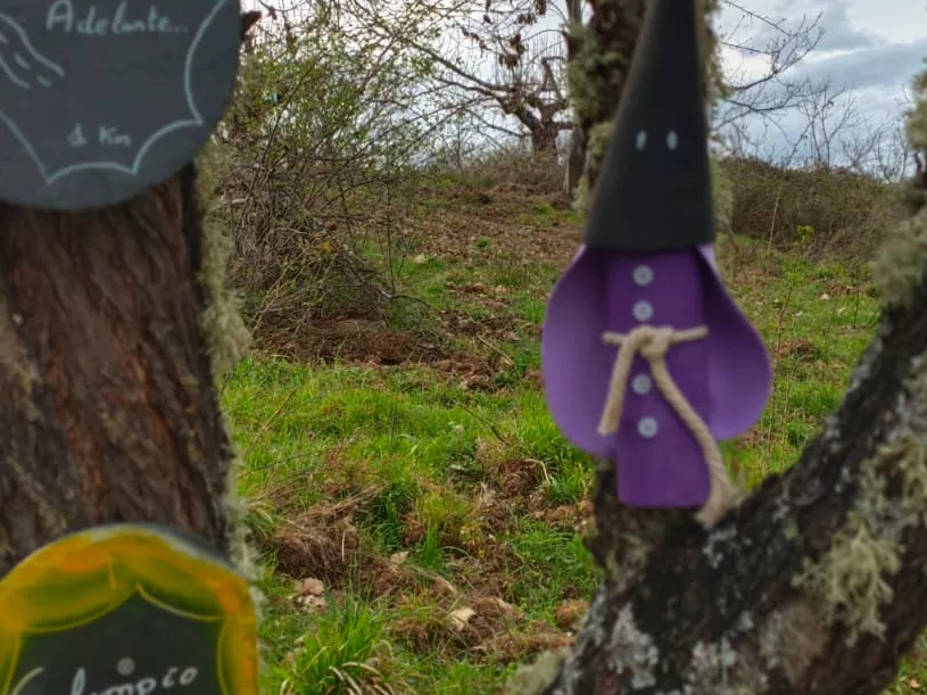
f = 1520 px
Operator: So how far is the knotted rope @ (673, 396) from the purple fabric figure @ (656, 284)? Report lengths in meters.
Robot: 0.053 m
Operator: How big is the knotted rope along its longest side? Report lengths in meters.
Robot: 0.094 m
